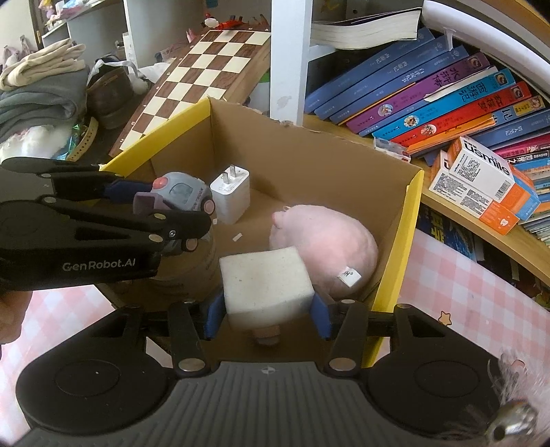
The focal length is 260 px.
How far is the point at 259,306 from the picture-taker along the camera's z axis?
0.396 ft

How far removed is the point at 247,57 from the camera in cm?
29.4

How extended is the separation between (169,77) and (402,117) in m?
0.350

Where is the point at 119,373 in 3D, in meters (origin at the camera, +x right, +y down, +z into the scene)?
(-0.035, 0.035, 0.047)

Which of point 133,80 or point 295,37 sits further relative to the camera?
point 133,80

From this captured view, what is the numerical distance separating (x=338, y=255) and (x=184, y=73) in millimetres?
337

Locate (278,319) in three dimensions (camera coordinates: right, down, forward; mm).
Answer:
(6, 46, 126)

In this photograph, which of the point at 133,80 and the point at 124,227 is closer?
the point at 124,227

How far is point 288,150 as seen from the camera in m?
0.254

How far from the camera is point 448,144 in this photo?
26.9 cm

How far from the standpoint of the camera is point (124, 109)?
33.3 centimetres

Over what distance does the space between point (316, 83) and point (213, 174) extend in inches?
8.26

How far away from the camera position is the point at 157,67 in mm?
426

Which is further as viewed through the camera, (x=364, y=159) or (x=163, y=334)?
(x=364, y=159)

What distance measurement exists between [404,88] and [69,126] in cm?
50.4

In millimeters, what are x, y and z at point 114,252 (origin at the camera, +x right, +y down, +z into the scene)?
(-60, 9, 89)

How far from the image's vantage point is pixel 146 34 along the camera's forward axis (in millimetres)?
419

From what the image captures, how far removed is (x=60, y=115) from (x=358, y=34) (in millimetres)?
430

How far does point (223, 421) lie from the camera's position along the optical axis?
39 millimetres

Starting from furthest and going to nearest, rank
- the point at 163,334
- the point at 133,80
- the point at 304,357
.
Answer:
the point at 133,80 → the point at 304,357 → the point at 163,334

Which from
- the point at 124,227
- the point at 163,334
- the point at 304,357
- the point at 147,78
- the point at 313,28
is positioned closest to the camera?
the point at 163,334

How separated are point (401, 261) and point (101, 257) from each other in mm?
151

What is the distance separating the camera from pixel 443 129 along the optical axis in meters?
0.269
